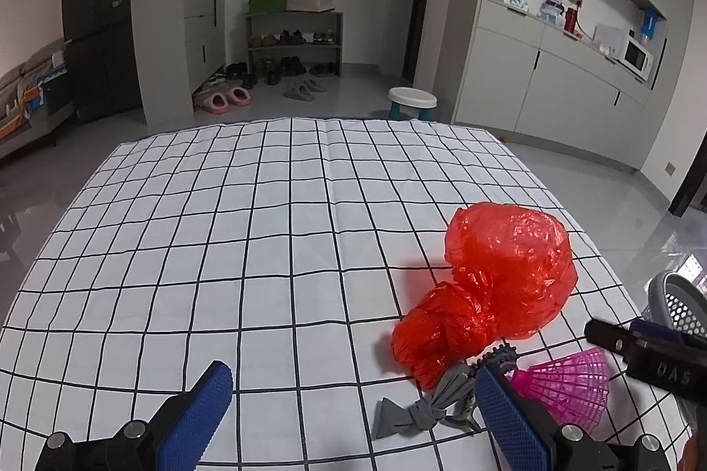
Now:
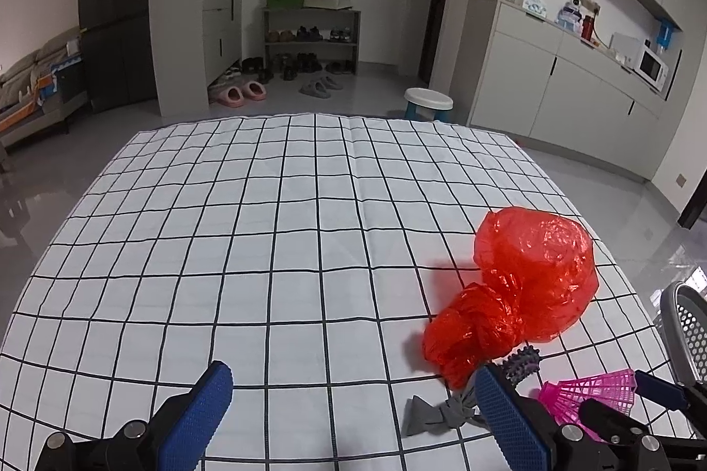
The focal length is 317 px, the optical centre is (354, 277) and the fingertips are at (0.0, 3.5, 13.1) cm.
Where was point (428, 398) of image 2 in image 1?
[398, 400]
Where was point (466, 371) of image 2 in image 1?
[437, 371]
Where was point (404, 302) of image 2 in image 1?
[375, 303]
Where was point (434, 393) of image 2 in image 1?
[404, 395]
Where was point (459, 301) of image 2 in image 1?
[427, 301]
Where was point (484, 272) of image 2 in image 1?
[454, 270]
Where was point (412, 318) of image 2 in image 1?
[383, 319]
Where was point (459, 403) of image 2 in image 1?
[428, 404]
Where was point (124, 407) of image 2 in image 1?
[106, 415]
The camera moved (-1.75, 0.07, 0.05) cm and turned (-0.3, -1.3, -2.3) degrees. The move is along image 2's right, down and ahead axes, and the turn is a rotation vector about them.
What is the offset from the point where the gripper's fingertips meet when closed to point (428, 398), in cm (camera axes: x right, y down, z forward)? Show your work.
Match in image 1: (398, 400)
Lens distortion: too large to triangulate
Depth ≈ 18.7 cm
Right of the camera ≈ 4.7 cm
Down from the camera ≈ 7.7 cm
From the fingertips = (right, down, depth) - fingertips = (4.7, 7.7, 18.7) - (0.0, 3.5, 13.1) = (4.7, 4.2, 5.6) cm
Between the fingers? no
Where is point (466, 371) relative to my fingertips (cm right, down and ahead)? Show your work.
Match in image 1: (437, 371)
Lens distortion: too large to triangulate
Depth ≈ 18.7 cm
Right of the camera ≈ 7.2 cm
Down from the camera ≈ 5.9 cm
From the fingertips = (right, down, depth) - fingertips = (7.2, 5.9, 18.7) - (0.0, 3.5, 13.1) = (7.2, 2.4, 5.6) cm
Between the fingers? no
